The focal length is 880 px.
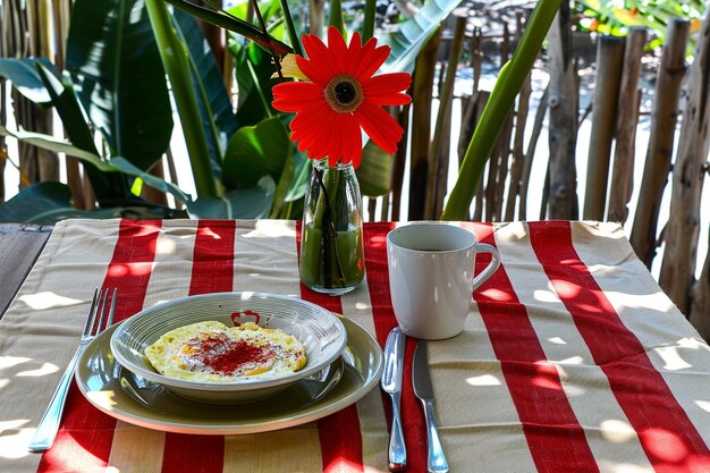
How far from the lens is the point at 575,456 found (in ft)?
2.50

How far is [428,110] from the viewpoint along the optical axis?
230 cm

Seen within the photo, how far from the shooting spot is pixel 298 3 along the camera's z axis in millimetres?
4172

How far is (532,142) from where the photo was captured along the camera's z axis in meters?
2.37

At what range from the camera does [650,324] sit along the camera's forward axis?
40.6 inches

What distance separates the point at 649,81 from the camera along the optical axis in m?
4.46

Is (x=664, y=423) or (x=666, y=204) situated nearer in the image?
(x=664, y=423)

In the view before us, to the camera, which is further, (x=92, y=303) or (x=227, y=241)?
(x=227, y=241)

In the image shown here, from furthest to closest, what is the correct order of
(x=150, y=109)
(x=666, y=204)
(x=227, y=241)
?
1. (x=666, y=204)
2. (x=150, y=109)
3. (x=227, y=241)

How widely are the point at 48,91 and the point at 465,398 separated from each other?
1581mm

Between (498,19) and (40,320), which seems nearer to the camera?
(40,320)

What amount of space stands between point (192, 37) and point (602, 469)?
71.3 inches

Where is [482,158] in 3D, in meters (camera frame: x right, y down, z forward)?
(0.27, -0.17, 1.90)

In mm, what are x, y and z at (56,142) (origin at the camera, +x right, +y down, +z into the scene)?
(-650, -205, 1918)

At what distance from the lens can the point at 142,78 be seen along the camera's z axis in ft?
7.16

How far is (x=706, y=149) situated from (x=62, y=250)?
1.53 meters

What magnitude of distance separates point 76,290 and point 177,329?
255 millimetres

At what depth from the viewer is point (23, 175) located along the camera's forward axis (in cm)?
238

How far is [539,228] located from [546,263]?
0.34 ft

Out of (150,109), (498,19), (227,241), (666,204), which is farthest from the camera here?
(498,19)

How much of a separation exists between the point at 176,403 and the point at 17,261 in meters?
0.49

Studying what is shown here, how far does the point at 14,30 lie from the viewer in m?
2.47

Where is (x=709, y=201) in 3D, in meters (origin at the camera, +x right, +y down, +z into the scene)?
(1.38, -0.14, 3.43)
